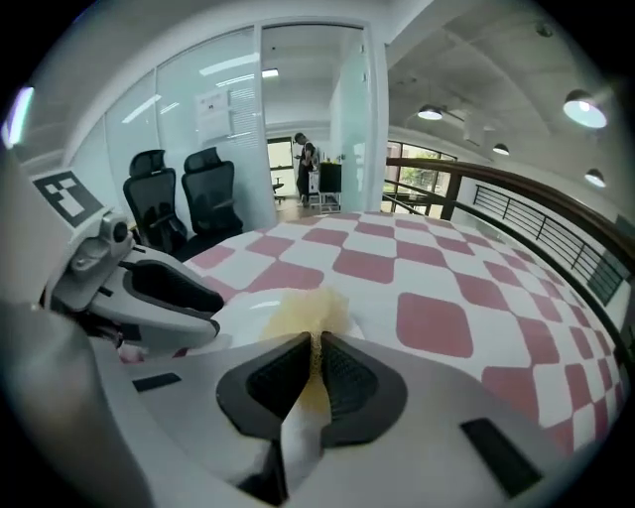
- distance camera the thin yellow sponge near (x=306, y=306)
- 12.8 centimeters.
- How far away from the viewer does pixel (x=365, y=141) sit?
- 108.0 centimeters.
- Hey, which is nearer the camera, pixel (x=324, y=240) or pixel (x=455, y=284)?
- Pixel (x=455, y=284).
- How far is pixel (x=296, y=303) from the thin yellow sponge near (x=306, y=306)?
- 1.2 centimeters.
